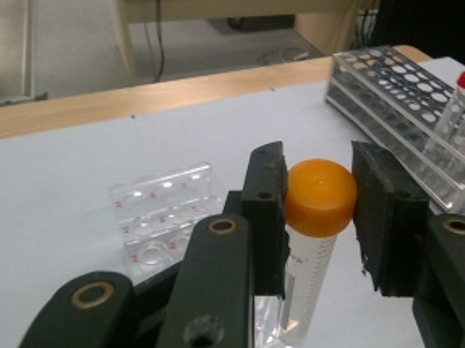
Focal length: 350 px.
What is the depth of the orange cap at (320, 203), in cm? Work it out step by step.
Physical size ≈ 2.1 cm
Opposite edges: (320, 159), (320, 237)
Size in pixels = 237 - 159 = 78 px
Distance from the camera = focal length × physical size / size in pixels = 350 × 2.1 / 78 = 9.4 cm
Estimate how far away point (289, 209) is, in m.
0.10
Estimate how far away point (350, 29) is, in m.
1.89
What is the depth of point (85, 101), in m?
0.48
